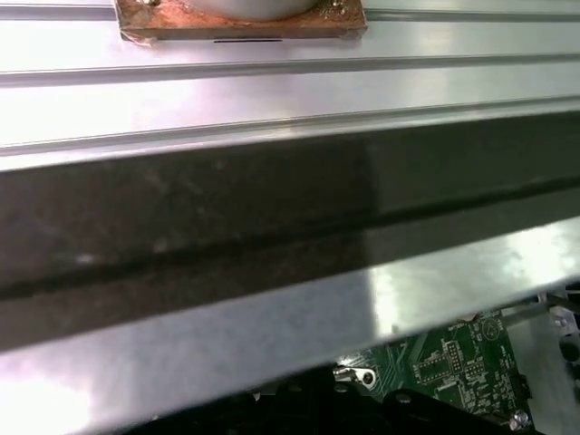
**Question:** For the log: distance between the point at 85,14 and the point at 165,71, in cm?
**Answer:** 5.2 cm

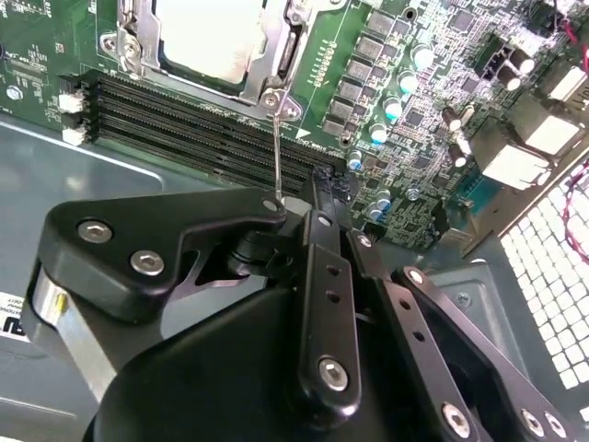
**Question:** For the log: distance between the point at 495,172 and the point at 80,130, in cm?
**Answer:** 20.8 cm

